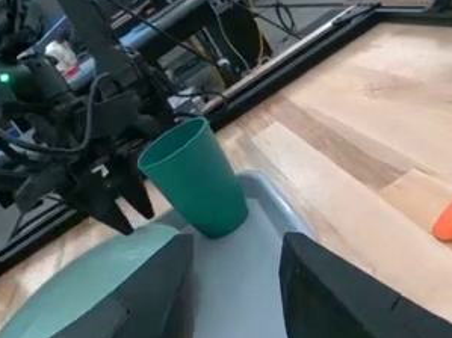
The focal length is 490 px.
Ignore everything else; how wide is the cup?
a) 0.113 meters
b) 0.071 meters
b
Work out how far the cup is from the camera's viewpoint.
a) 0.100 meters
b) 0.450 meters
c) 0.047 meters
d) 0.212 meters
b
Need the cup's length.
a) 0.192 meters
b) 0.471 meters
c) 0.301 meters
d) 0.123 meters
d
